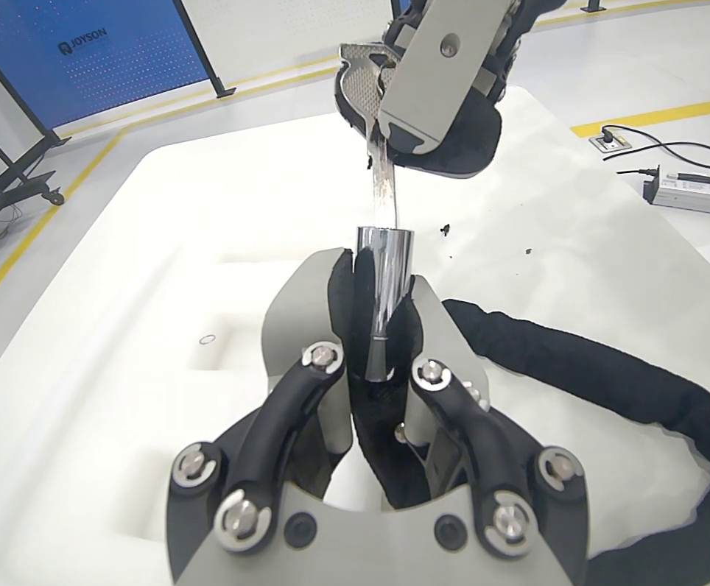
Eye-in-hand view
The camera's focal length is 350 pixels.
Between pixel (44, 118) and the key blade at (384, 189), what's closest to the camera? Answer: key blade at (384, 189)
Please tell me whether the silver key at (361, 84) or pixel (74, 9) is farther from the camera. Answer: pixel (74, 9)
Would you say pixel (37, 551) sits under 40 centimeters away from the camera? Yes or no? Answer: Yes.
What depth would a depth sensor at the camera report for pixel (699, 238)? Give it in centimetres. Leave out the unit. Answer: 94.7
How much further from the camera does pixel (88, 406) appear to be than pixel (278, 361)? Give it in centimetres. Leave out the unit. Answer: 12.1
How much distance lies between the silver key at (361, 84) and the key blade at (384, 189), point to point? Give it in centimetres. Leave out the unit. Answer: 3.5
Work out how far pixel (369, 318) is from the camera's viewpoint. Give it in centimetres. Leave out the unit. Answer: 11.6
